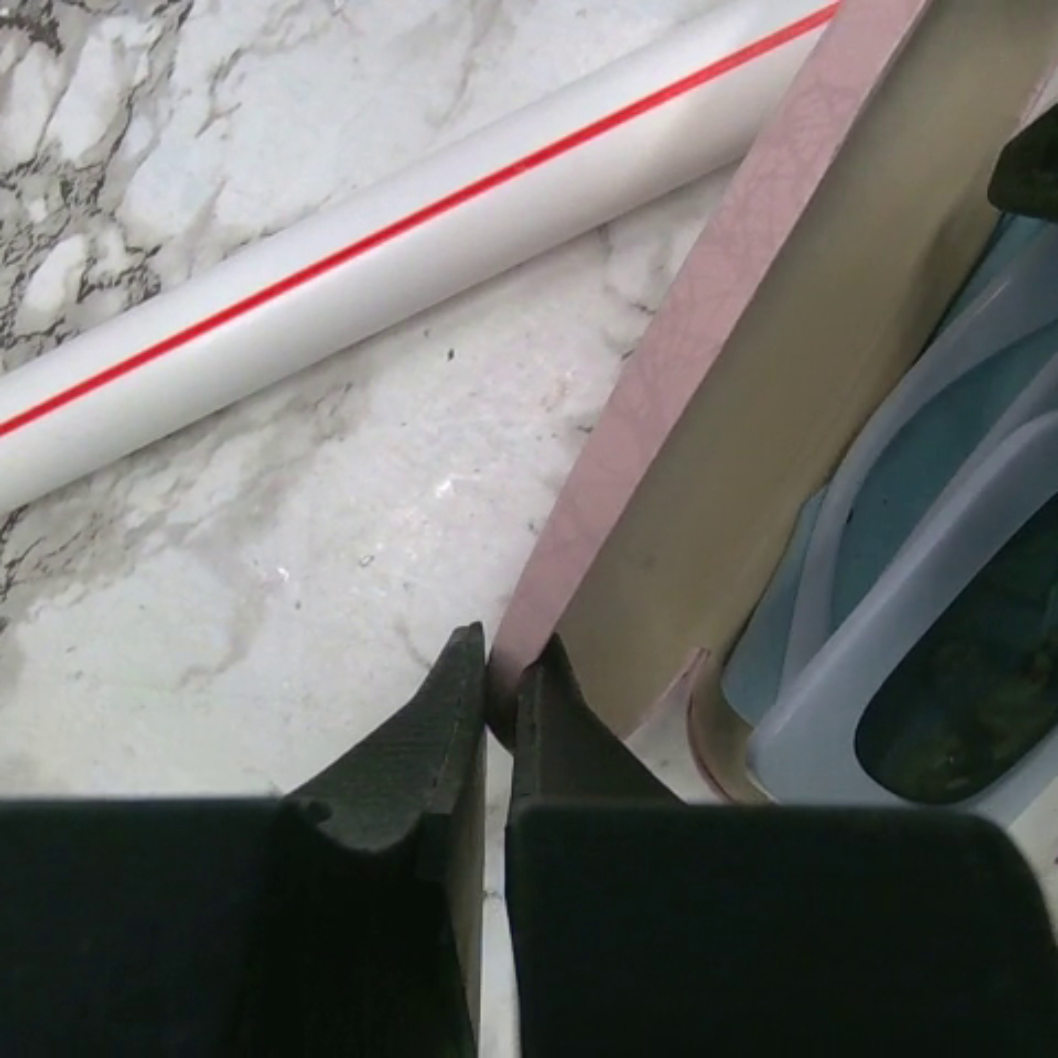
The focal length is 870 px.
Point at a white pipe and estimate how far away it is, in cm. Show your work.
Position in the image: (671, 111)
Endpoints: (301, 223), (359, 339)
Size in the image = √((359 - 301)² + (339 - 223)²) = 130 px
Real size ≈ 2.4 cm
Distance = focal length × real size / size in the image = 870 × 2.4 / 130 = 16.1 cm
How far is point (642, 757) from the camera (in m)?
0.20
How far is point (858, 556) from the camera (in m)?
0.15
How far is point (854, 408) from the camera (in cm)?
15.0
